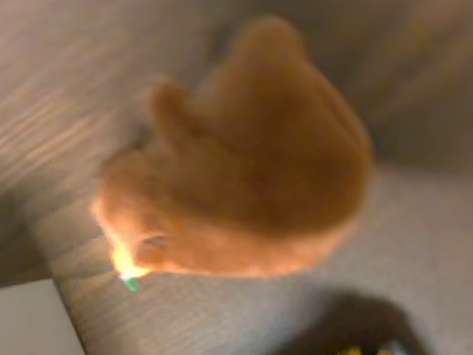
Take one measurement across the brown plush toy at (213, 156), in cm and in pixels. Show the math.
Actual size ~ 8.9 cm
Endpoints: (163, 79), (289, 272)
Size in pixels = sqrt((289 - 163)**2 + (272 - 79)**2) = 230 px
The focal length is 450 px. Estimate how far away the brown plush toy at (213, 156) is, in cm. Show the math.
Depth = focal length * actual size / size in pixels = 450 * 8.9 / 230 = 17.4 cm
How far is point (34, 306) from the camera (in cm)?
24.3
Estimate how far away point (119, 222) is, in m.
0.182
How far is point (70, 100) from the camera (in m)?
0.259
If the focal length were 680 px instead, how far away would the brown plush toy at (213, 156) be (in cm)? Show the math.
Depth = focal length * actual size / size in pixels = 680 * 8.9 / 230 = 26.3 cm
